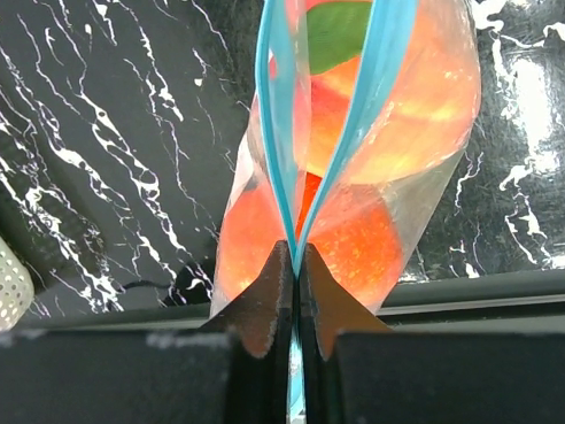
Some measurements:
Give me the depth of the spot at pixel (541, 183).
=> Approximately 27.1 centimeters.
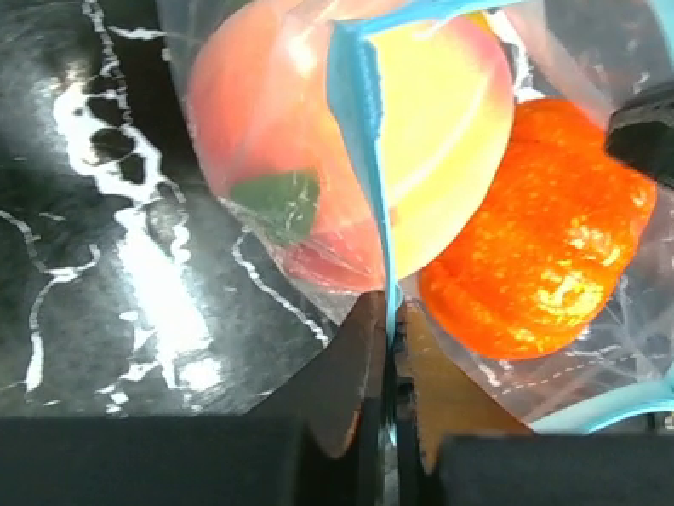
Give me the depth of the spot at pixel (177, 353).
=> Approximately 24.7 centimeters.
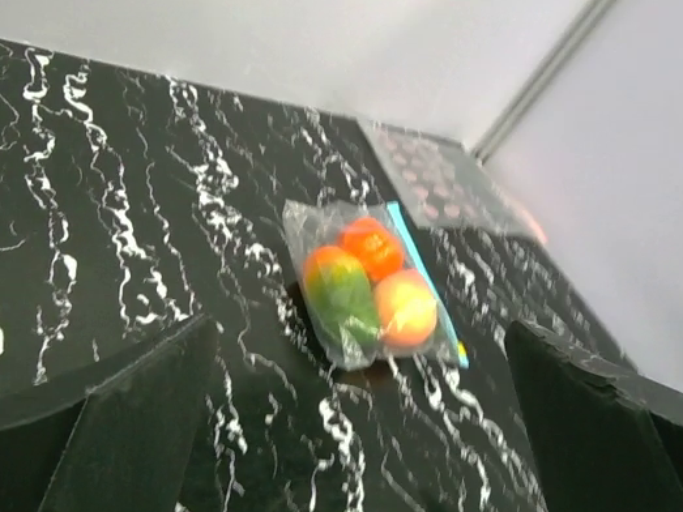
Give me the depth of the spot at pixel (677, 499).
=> Approximately 6.8 centimeters.
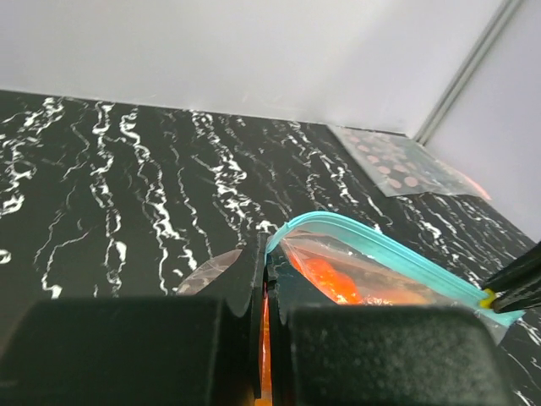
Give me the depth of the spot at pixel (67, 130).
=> Approximately 46.8 centimeters.
